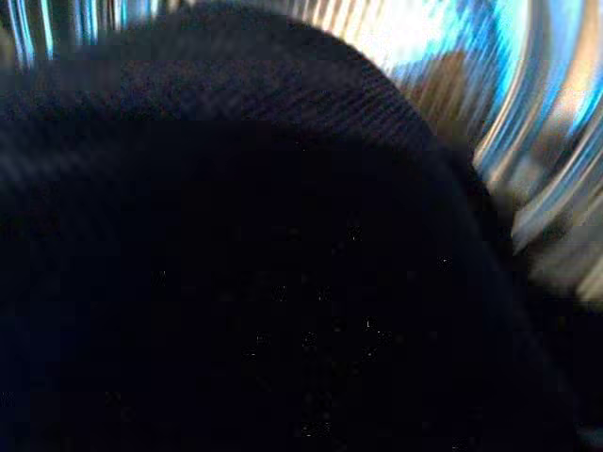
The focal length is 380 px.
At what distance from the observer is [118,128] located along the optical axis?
0.213ft

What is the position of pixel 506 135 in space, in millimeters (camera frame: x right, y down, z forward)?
(199, -84, 366)

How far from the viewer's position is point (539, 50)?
0.337m

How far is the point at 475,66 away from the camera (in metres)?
0.361

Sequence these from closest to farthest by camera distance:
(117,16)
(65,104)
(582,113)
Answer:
(65,104), (582,113), (117,16)

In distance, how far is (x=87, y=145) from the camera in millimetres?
64

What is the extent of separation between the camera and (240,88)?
62 millimetres

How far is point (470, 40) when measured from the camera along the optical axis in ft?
1.161

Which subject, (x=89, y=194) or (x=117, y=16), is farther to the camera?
(x=117, y=16)

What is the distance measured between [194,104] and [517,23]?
384 millimetres

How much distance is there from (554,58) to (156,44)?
1.251 ft

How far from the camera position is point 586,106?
0.323m

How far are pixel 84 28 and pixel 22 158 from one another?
0.433 m

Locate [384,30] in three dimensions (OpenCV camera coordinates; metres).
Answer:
(0.082, -0.189, 0.373)

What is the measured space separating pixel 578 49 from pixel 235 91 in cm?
37.6

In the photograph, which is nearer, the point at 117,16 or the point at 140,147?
the point at 140,147

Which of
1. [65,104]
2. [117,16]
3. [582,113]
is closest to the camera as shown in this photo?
[65,104]

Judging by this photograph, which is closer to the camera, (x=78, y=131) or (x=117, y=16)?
(x=78, y=131)

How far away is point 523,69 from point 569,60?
0.035m

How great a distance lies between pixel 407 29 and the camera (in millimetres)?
364

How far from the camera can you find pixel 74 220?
0.197 feet

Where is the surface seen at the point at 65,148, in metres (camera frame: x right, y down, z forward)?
(-0.037, -0.011, 0.059)

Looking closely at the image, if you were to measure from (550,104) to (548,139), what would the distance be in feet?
0.104
